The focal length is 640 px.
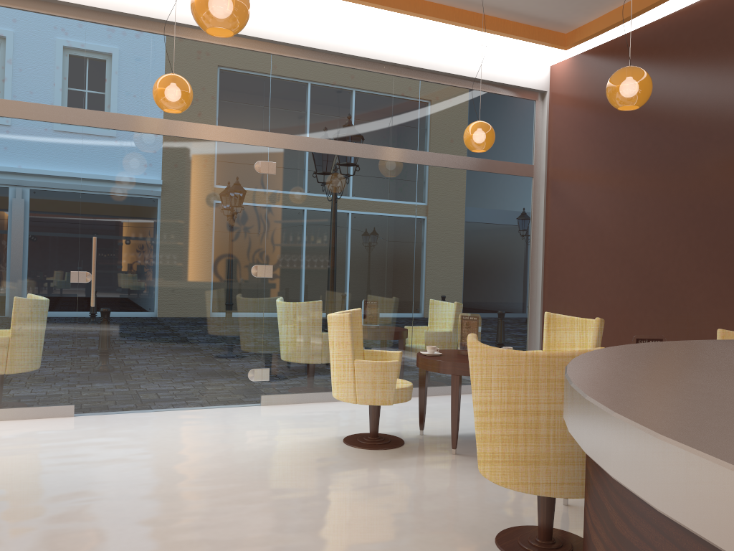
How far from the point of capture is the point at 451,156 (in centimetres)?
698

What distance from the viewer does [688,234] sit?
5.63 meters

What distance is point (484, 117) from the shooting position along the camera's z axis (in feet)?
23.5

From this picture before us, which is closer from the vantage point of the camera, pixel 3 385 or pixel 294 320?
pixel 3 385

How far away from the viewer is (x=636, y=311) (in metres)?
6.16

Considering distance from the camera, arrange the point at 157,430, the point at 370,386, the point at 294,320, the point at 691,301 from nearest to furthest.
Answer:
the point at 370,386, the point at 157,430, the point at 691,301, the point at 294,320

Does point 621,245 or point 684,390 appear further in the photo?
point 621,245

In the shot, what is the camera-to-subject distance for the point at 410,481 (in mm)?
4015

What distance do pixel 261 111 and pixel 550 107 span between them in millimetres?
3423

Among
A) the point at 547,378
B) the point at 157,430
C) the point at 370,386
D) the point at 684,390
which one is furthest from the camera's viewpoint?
the point at 157,430

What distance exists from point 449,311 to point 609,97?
125 inches

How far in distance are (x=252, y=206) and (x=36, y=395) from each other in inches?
97.7

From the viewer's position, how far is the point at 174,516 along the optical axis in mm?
3326

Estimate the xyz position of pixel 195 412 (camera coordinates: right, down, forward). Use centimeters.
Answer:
(-155, 124, 576)

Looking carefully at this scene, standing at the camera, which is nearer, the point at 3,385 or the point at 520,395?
the point at 520,395

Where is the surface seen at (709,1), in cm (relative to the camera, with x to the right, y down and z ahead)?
(296, -237, 549)

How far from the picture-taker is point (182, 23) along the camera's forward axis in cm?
571

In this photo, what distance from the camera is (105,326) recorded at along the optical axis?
219 inches

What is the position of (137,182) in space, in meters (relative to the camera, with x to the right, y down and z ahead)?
(-2.04, -0.83, 5.65)

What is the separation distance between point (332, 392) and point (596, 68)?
14.8 ft

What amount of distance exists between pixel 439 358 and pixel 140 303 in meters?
2.73

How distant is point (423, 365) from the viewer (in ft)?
15.9

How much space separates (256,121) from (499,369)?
161 inches
